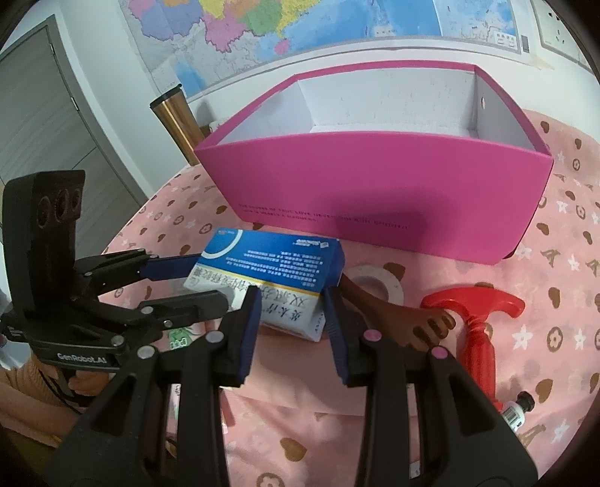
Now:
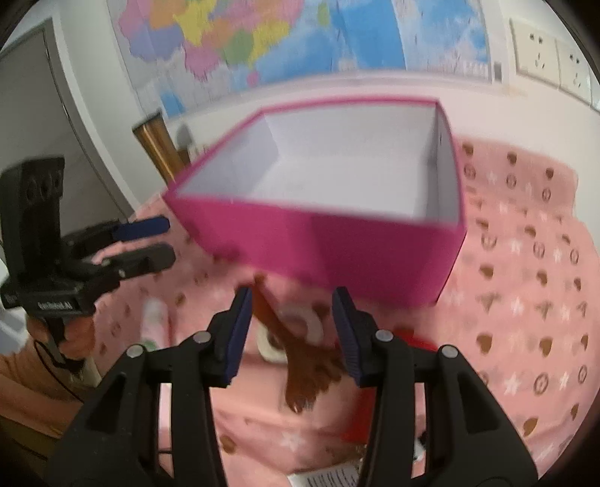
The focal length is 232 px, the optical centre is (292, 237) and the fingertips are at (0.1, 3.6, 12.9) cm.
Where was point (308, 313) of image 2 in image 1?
[382, 275]
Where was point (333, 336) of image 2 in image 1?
[414, 299]
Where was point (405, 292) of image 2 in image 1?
[480, 246]
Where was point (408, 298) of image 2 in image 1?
[483, 253]
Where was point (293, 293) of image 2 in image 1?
[358, 255]
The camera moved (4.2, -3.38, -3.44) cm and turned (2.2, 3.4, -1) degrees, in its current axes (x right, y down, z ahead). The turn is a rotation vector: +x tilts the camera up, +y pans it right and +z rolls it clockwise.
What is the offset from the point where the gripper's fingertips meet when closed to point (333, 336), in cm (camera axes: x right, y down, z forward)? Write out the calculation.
In image 1: (414, 299)
Lens distortion: too large to triangulate
Depth ≈ 18.3 cm
Right of the camera ≈ 3.5 cm
Down from the camera ≈ 8.5 cm
From the fingertips = (right, down, depth) - fingertips = (3.5, 8.5, 18.3) - (0.1, 3.6, 12.9) = (3.4, 4.9, 5.4) cm
Between the fingers? no
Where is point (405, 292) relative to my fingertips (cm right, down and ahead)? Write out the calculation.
In image 1: (480, 246)
Lens distortion: too large to triangulate
Depth ≈ 15.9 cm
Right of the camera ≈ 8.7 cm
Down from the camera ≈ 4.2 cm
From the fingertips = (right, down, depth) - fingertips = (8.7, 4.2, 15.9) - (0.1, 3.6, 12.9) = (8.6, 0.6, 3.0) cm
Between the fingers? no
